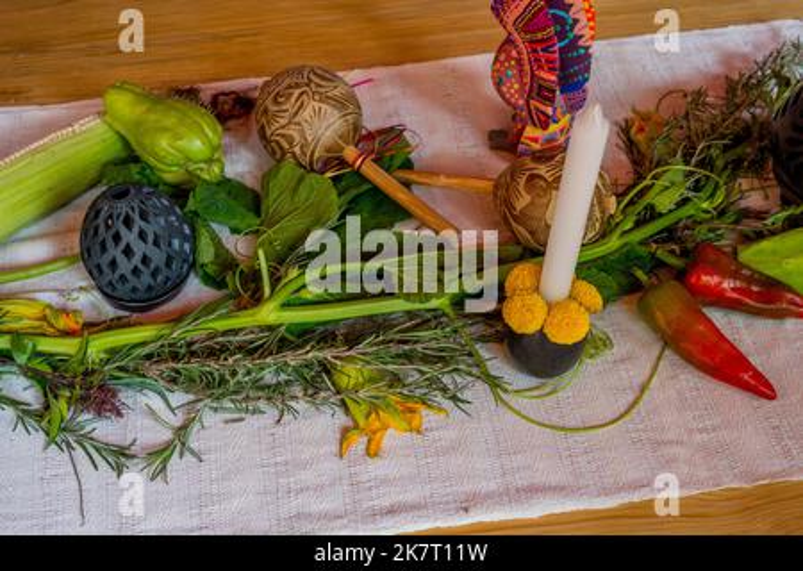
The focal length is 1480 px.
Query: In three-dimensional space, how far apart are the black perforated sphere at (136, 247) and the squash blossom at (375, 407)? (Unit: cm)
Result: I'd say 22.3 centimetres.
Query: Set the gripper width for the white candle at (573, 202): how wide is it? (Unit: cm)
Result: I'd put it at 2.3 centimetres.
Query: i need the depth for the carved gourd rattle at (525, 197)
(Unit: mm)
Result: Depth: 1168 millimetres.
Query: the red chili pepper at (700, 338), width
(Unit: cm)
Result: roughly 3.6 centimetres
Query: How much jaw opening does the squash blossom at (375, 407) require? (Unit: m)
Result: Looks like 0.064 metres.
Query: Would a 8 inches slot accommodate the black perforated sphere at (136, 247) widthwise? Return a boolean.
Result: True
